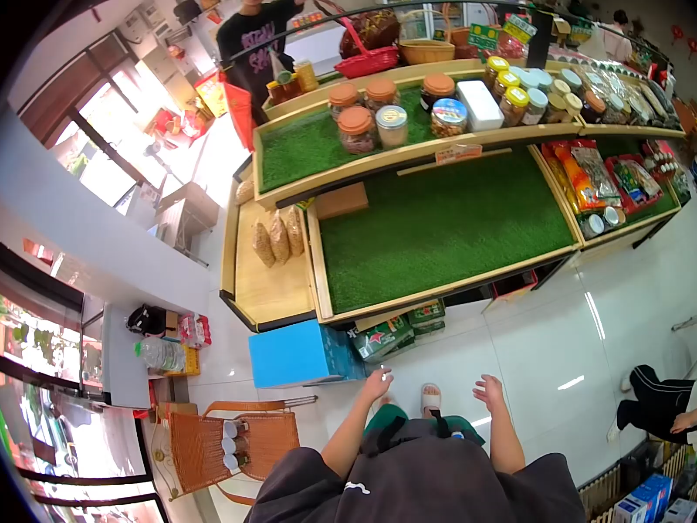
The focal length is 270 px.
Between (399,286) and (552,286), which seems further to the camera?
(552,286)

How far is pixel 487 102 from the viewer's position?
644 millimetres

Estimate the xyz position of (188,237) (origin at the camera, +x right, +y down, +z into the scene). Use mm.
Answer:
(-1759, -276, 2541)

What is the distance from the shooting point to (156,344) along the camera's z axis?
1518mm

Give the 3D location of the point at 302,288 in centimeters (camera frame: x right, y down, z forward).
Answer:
(-21.2, 12.3, 122.5)

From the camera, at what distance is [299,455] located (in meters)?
0.332

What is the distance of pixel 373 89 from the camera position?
2.402ft

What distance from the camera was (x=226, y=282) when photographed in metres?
1.307

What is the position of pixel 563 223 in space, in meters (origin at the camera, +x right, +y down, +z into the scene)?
(0.994, -0.195, 0.951)

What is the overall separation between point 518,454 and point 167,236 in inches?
99.71

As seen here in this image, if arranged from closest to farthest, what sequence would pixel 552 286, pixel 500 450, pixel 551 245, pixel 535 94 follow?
pixel 500 450 < pixel 535 94 < pixel 551 245 < pixel 552 286

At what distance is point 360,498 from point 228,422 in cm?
111.4

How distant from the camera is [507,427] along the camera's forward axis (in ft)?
1.491

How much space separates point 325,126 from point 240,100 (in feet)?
1.035

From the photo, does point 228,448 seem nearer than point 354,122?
No

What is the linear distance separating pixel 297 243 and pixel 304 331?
389 mm

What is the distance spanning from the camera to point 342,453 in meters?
0.434

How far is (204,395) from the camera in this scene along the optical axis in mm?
1800

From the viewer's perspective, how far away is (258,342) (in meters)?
1.056

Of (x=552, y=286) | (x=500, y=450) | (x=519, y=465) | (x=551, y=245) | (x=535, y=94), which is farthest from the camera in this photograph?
(x=552, y=286)

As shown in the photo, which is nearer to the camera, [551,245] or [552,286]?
[551,245]

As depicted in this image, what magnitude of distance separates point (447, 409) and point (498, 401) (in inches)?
41.19

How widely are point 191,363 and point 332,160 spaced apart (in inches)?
75.04
